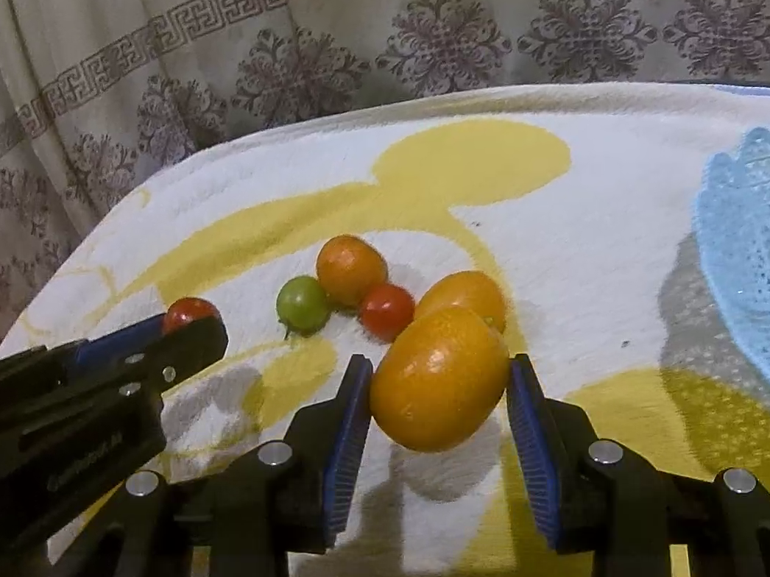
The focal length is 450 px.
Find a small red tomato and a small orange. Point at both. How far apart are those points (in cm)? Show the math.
Small red tomato: at (386, 312), depth ~ 20.9 cm
Small orange: at (439, 382), depth ~ 10.6 cm
Offset across the image ~ 2.4 cm
Depth offset = 20.9 - 10.6 = 10.3 cm
Distance = sqrt(offset across the image**2 + depth offset**2) = sqrt(2.4**2 + 10.3**2) = 10.6 cm
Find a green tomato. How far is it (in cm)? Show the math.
Pixel: (303, 308)
Edges: (295, 277), (309, 333)
Apparent span = sqrt((309 - 295)**2 + (333 - 277)**2) = 58 px
Physical span ~ 3.0 cm
Depth = focal length * physical span / apparent span = 450 * 3.0 / 58 = 23.3 cm
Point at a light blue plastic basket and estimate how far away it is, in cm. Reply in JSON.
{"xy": [749, 209], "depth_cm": 18.4}
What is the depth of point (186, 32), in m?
0.431
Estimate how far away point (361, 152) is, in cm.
37.9
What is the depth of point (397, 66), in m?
0.450
